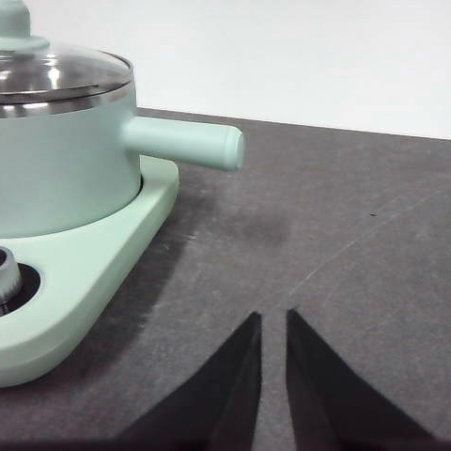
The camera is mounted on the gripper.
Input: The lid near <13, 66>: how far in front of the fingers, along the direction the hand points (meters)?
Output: Roughly 0.174 m.
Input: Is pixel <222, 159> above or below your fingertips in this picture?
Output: Above.
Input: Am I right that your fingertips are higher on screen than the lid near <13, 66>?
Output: No.
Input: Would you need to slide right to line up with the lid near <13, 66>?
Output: No.
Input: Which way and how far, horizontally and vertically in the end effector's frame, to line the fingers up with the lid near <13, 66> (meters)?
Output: Left by 0.159 m, then up by 0.068 m.
